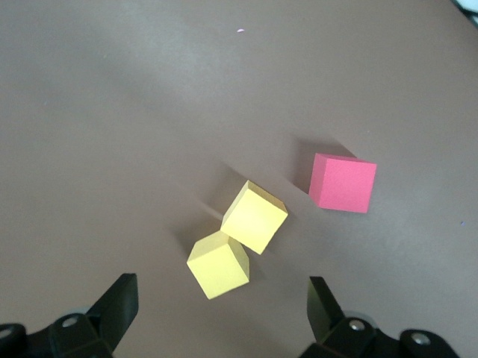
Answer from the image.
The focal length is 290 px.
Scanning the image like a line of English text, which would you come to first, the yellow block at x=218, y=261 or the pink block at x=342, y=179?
the yellow block
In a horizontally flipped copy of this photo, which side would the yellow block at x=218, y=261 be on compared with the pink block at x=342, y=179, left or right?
right
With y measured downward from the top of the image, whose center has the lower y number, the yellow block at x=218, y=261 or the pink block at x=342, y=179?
the pink block
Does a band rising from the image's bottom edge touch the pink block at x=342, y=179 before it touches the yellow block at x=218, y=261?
no
